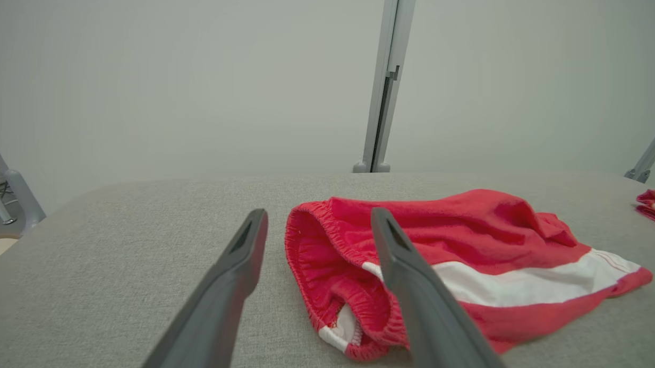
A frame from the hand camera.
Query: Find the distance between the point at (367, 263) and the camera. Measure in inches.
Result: Roughly 6.9 inches.
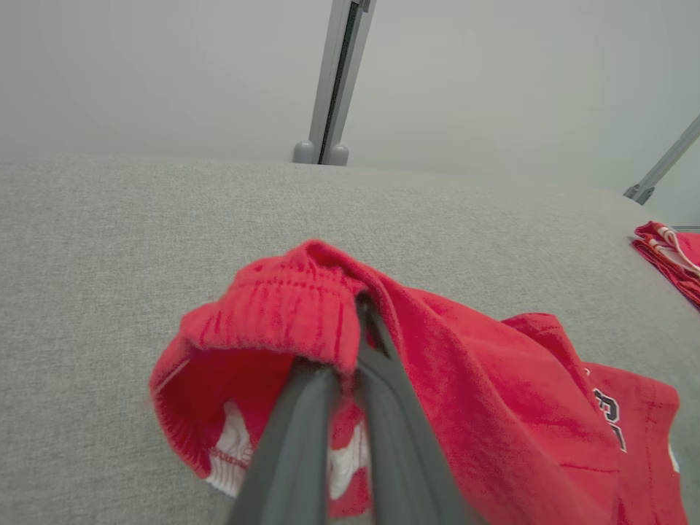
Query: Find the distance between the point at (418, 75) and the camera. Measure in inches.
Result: Roughly 27.3 inches.
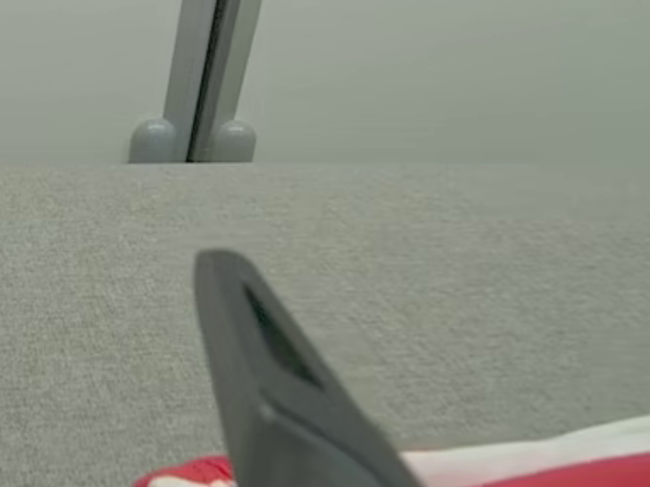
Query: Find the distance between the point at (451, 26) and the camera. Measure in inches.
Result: Roughly 31.4 inches.
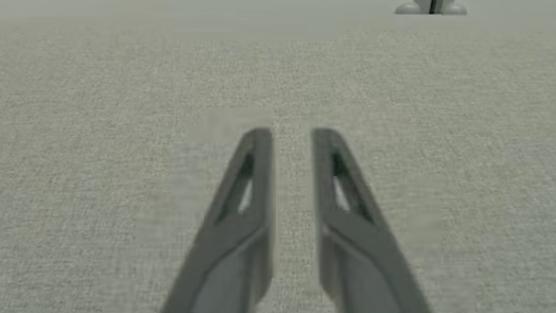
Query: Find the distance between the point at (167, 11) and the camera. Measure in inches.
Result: Roughly 31.6 inches.
